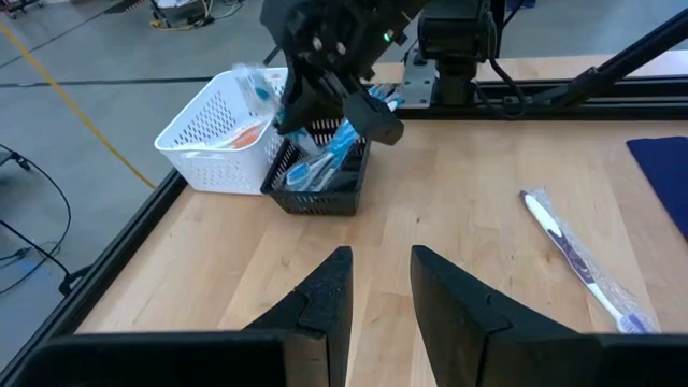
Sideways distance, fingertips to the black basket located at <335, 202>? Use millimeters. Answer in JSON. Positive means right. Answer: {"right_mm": -23}
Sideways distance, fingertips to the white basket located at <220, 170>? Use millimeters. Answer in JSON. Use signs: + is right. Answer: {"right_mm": -165}
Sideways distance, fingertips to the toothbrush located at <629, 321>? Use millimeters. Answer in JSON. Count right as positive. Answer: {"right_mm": 215}
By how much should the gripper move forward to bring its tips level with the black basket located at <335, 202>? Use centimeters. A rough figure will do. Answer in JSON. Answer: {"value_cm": 26}
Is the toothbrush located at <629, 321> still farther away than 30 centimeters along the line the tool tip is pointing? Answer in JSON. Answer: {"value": false}
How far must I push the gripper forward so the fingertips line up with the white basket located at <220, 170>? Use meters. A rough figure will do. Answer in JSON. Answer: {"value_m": 0.31}
